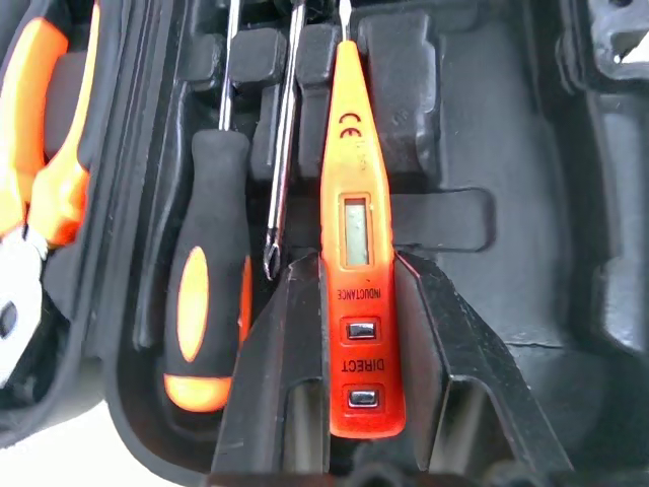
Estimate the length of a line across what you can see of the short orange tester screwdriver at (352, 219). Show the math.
Actual size ≈ 1.6 cm
Endpoints: (322, 221), (391, 218)
Size in pixels = √((391 − 322)² + (221 − 218)²) = 69 px
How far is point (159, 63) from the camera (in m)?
0.127
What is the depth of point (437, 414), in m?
0.061
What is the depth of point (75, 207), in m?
0.126
